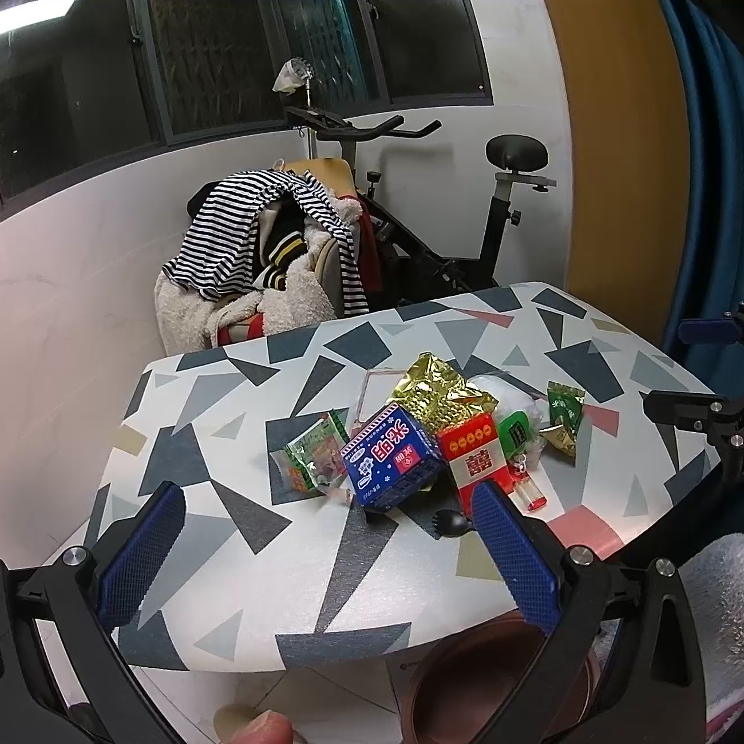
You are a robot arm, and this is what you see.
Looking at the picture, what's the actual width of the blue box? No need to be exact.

9 centimetres

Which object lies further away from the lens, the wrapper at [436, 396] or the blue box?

The wrapper

